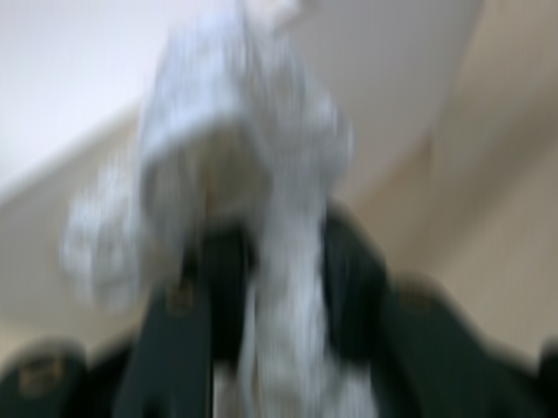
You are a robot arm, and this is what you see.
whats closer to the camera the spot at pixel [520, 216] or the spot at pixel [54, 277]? The spot at pixel [54, 277].
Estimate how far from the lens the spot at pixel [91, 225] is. About 8.6 centimeters.
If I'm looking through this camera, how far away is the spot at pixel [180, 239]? About 9.0 centimeters.
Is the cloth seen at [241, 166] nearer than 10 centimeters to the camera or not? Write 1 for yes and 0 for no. 1
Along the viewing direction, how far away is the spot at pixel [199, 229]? About 9.1 centimeters.
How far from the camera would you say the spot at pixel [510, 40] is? About 28.6 centimeters.
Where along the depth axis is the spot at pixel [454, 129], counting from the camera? About 25.2 centimeters.
